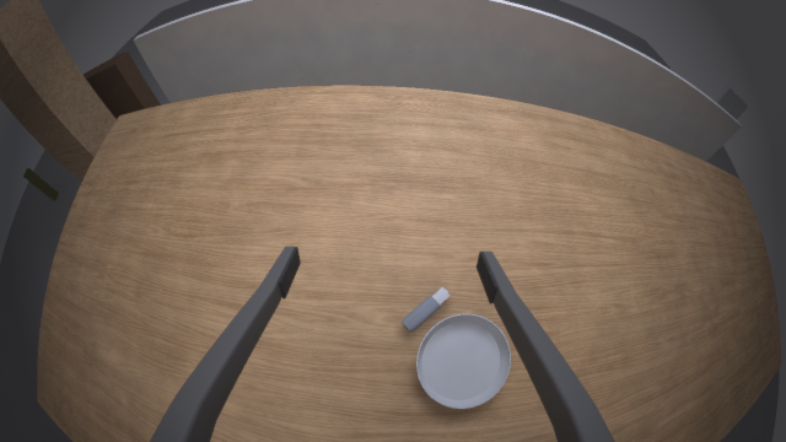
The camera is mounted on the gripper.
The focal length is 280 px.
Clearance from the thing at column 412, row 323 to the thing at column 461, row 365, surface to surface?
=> 1.0 cm
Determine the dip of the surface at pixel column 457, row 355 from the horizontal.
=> 0 degrees
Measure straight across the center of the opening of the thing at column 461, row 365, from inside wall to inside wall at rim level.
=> 9.2 cm
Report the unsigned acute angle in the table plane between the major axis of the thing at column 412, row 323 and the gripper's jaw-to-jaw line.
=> 42 degrees
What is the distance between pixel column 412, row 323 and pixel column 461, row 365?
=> 6.6 cm
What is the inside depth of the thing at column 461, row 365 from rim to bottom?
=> 1.2 cm
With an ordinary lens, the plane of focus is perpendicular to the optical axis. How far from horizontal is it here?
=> 26 degrees
